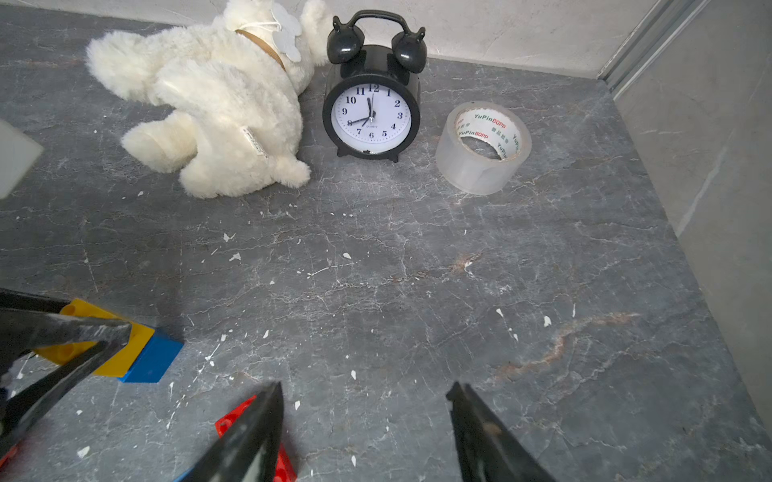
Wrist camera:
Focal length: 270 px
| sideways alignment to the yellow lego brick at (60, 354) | Left: 16.6 centimeters. |
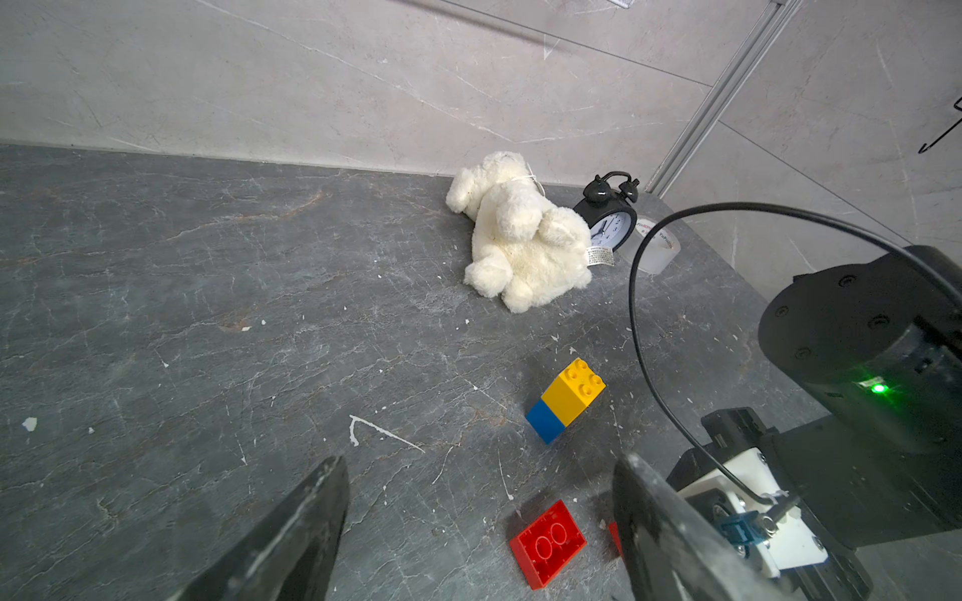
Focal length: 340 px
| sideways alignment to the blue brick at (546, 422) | Right: 6.2 centimeters. |
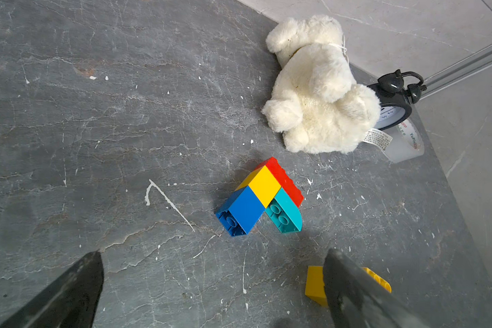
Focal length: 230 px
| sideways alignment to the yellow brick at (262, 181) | Right: 5.8 centimeters. |
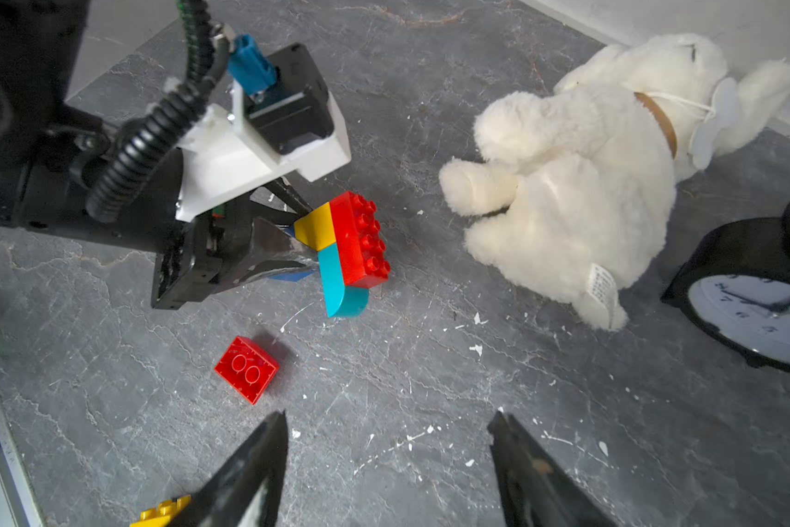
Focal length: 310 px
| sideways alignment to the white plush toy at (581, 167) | Right: 10.8 centimeters. |
